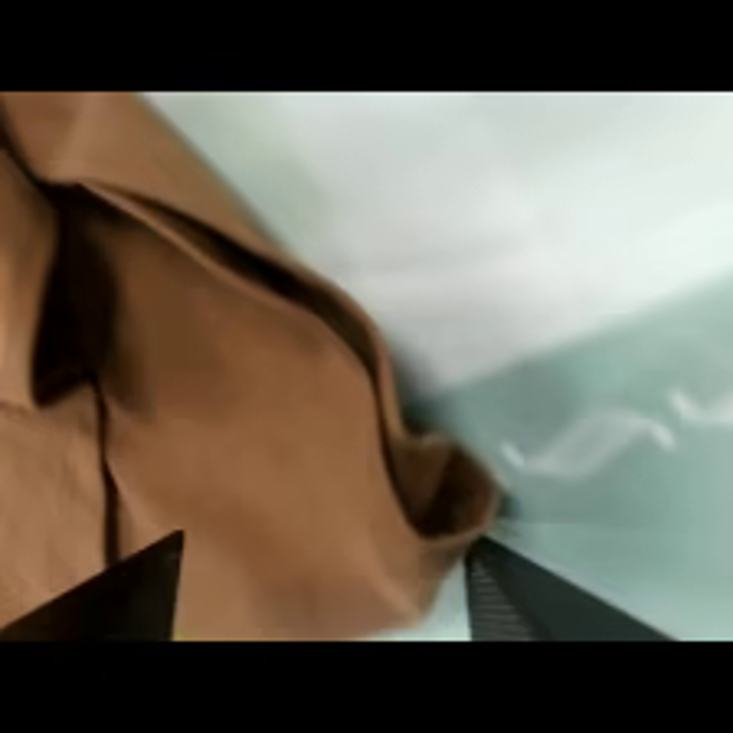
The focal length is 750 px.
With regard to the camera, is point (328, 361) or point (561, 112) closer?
point (561, 112)

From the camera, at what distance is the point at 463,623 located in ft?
0.648

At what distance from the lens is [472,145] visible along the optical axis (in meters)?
0.147

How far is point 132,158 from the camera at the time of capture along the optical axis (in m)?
0.184

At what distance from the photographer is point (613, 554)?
0.540 ft

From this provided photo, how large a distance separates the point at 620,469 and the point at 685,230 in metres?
0.050

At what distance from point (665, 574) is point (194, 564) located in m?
0.138

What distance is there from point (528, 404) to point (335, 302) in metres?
0.050

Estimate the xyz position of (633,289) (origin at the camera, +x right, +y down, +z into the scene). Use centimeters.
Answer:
(5.9, -2.2, 14.0)

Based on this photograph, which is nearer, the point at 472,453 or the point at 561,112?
the point at 561,112

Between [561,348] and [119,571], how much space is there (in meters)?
0.105

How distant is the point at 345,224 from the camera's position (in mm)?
170

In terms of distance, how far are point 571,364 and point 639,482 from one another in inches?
1.12

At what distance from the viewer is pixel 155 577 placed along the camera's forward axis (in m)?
0.167

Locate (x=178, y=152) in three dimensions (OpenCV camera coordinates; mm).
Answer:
(-35, -63, 185)

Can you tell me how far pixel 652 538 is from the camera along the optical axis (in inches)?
6.21

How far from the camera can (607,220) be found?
0.454 ft

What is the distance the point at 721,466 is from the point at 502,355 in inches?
1.85

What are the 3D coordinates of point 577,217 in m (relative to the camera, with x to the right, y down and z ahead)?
(0.049, -0.036, 0.141)

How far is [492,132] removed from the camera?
144mm
